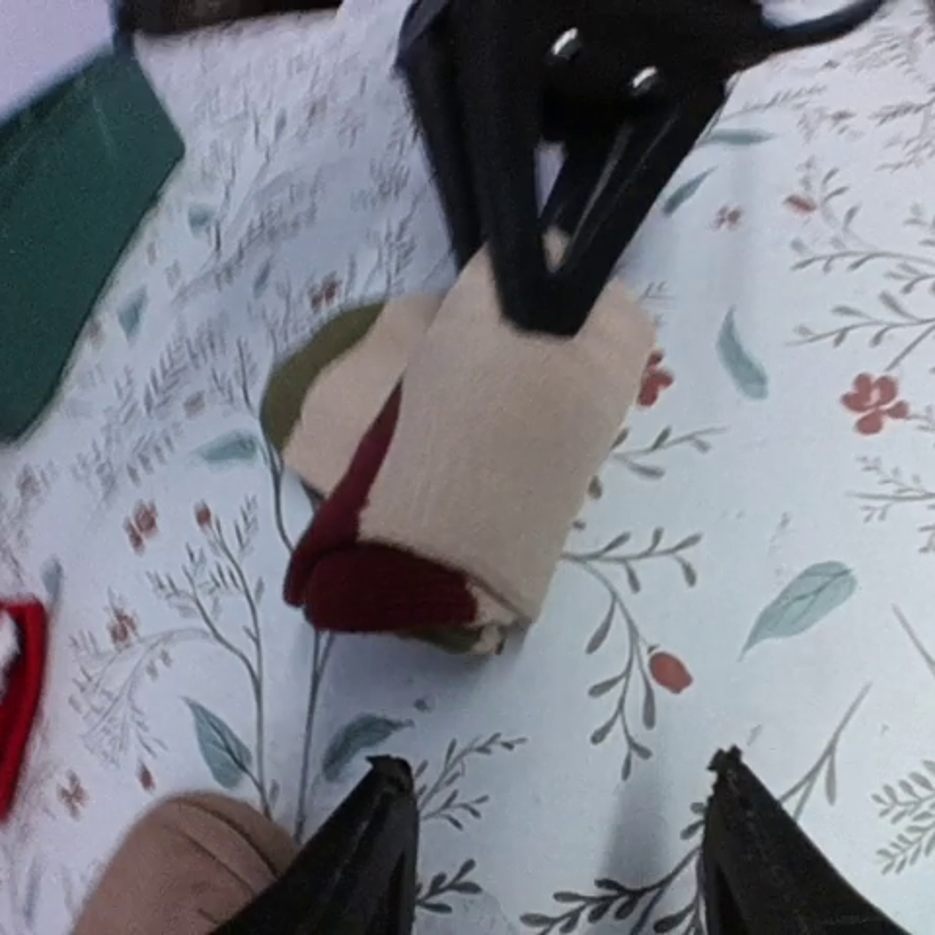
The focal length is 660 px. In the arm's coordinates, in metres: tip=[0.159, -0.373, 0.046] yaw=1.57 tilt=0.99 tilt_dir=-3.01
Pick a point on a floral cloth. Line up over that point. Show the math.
Floral cloth: pixel (824, 565)
Where the gripper would land: (599, 798)
Gap right in the picture ≈ 0.053 m
Gap up in the picture ≈ 0.048 m
Picture right, in the arm's axes = (cos(yaw), sin(yaw)) = (cos(1.57), sin(1.57)) = (0.001, 1.000)
Picture up, in the arm's axes = (-sin(yaw), cos(yaw)) = (-1.000, 0.001)
Move = gap right × picture right + gap up × picture up = 0.053 × (0.001, 1.000) + 0.048 × (-1.000, 0.001) = (-0.048, 0.053) m
Target = tip + move = (0.159, -0.373) + (-0.048, 0.053) = (0.111, -0.320) m
Length of the move = √((-0.048)² + 0.053²) = 0.072 m
Lined up before the move (within 0.02 m)? 0.072 ≥ 0.02, so no
